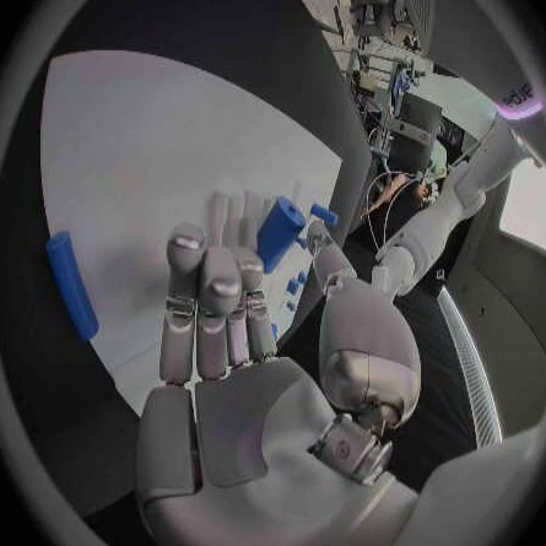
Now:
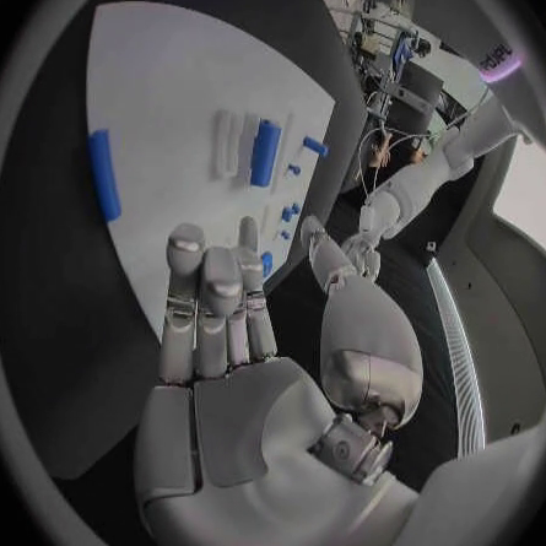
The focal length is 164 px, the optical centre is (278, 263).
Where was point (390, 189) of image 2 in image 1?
[403, 241]
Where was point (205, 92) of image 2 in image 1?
[191, 183]
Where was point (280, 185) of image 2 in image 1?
[286, 261]
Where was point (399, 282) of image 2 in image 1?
[410, 319]
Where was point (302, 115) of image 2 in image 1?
[309, 181]
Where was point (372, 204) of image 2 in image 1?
[384, 261]
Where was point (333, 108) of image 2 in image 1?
[340, 167]
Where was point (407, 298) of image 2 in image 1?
[420, 334]
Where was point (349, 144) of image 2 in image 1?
[355, 192]
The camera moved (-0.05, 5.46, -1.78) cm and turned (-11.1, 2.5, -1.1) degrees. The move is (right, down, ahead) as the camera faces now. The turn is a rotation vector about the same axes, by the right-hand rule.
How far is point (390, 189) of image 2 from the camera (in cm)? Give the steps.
Same point in image 1: (403, 241)
Lens distortion: too large to triangulate
Depth by eye ≈ 36.3 cm
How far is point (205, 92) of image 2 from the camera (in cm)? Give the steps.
Same point in image 1: (191, 183)
Lens distortion: too large to triangulate
Depth by eye ≈ 10.4 cm
